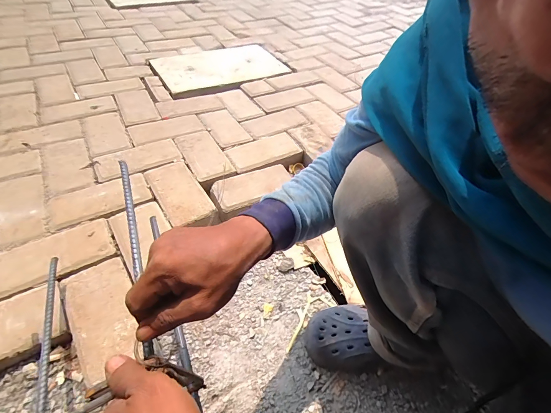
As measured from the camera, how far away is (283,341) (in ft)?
1.797

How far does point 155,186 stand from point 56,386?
1.370 ft

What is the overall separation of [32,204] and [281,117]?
70.4 centimetres

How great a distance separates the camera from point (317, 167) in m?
0.389

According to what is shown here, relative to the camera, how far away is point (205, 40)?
4.636 feet

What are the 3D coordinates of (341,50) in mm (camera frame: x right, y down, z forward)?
(307, -724, 1357)

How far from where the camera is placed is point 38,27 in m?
1.405

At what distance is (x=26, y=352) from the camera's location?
465 mm

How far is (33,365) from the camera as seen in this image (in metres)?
0.467

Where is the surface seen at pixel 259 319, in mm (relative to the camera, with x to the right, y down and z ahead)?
(-31, 219, 564)

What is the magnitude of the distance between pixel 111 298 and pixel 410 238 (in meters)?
0.511

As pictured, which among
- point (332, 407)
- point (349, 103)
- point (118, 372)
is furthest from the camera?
point (349, 103)

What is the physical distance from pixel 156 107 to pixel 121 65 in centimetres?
38.5

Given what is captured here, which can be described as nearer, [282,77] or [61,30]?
[282,77]

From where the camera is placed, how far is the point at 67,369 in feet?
1.546

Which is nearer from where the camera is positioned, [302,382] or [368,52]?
[302,382]

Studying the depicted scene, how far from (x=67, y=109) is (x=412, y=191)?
3.484 feet

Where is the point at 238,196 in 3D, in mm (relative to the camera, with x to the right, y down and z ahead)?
(-89, -24, 704)

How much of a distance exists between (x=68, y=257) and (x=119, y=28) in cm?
135.2

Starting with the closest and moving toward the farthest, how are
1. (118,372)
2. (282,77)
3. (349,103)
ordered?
(118,372)
(349,103)
(282,77)

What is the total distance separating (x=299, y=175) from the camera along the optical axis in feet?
1.259

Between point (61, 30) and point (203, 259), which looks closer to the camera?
point (203, 259)

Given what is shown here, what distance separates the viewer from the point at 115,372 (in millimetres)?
237
